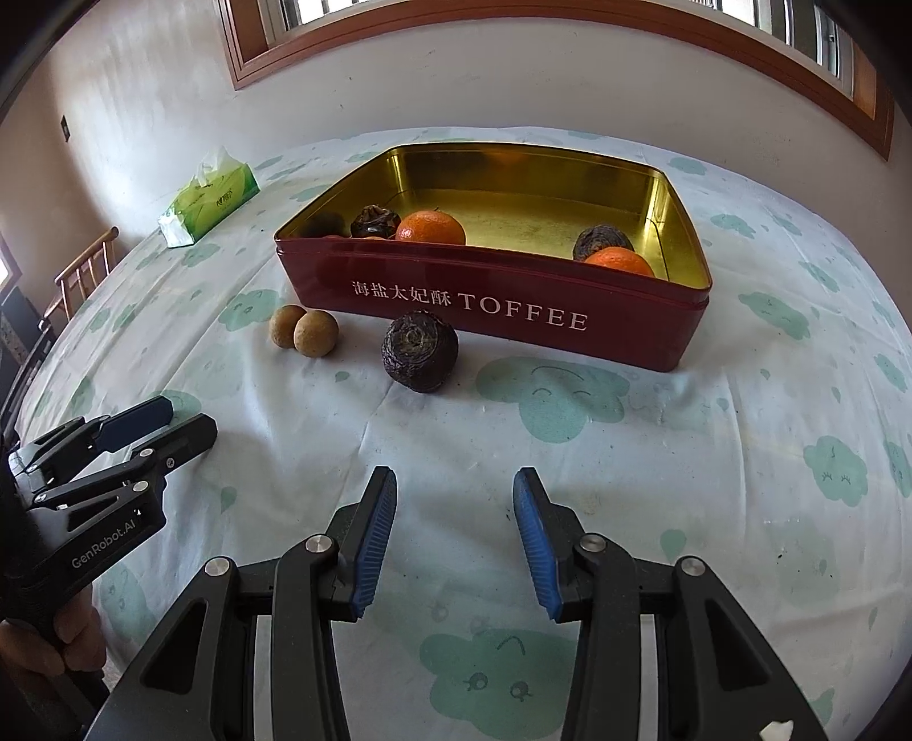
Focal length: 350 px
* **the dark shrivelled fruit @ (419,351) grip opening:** 3.4 cm
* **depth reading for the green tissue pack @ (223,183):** 33.6 cm
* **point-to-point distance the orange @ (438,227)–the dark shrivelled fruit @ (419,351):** 8.2 cm
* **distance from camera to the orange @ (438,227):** 18.4 cm
